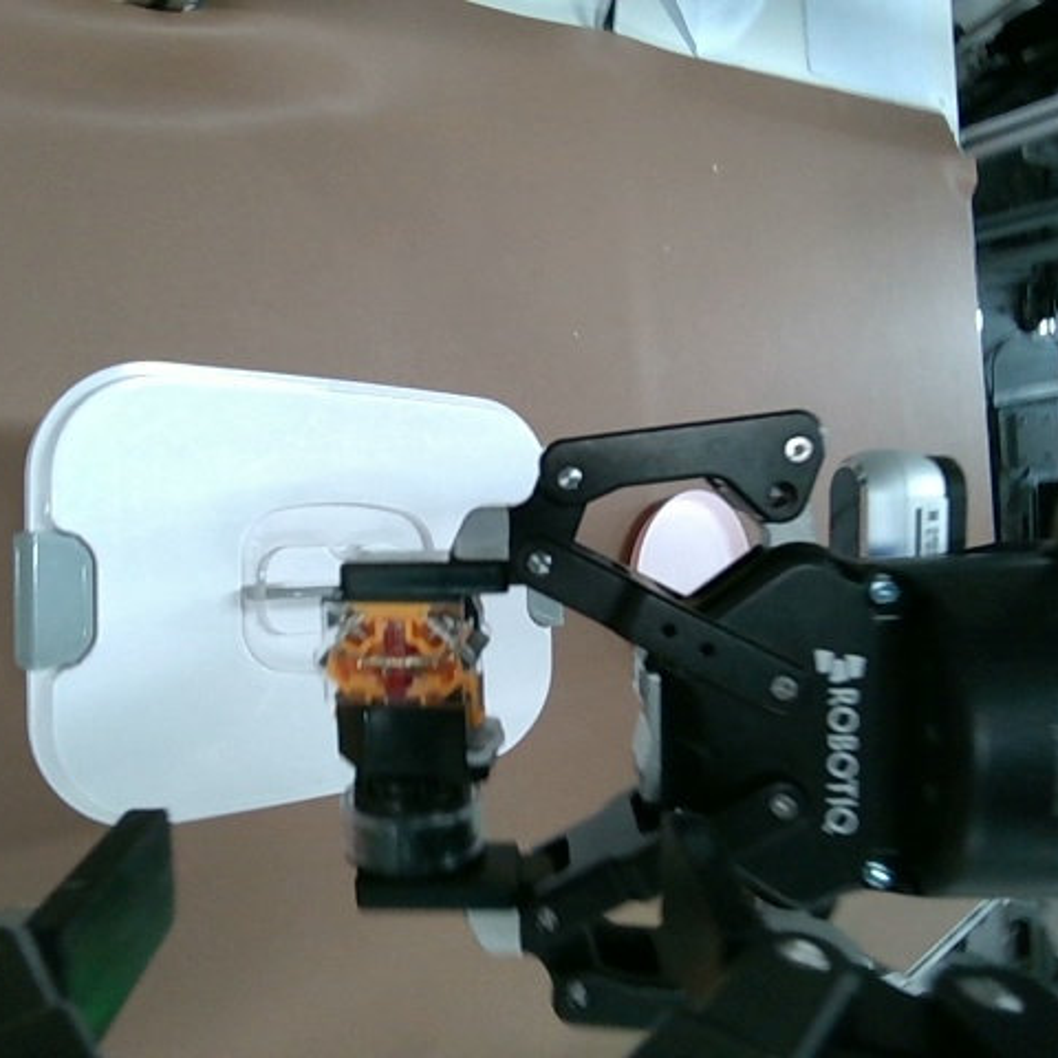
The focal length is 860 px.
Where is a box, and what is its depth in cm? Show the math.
Position in the image: (166, 664)
Edge pixels: (245, 809), (291, 375)
Apparent size = sqrt((291 - 245)**2 + (809 - 375)**2) = 436 px
True size ~ 23.9 cm
Depth = focal length * true size / apparent size = 860 * 23.9 / 436 = 47.1 cm
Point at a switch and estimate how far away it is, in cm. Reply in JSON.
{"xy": [404, 664], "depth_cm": 15.7}
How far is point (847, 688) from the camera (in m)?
0.16
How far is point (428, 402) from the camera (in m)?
0.53
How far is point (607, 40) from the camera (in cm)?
83.0
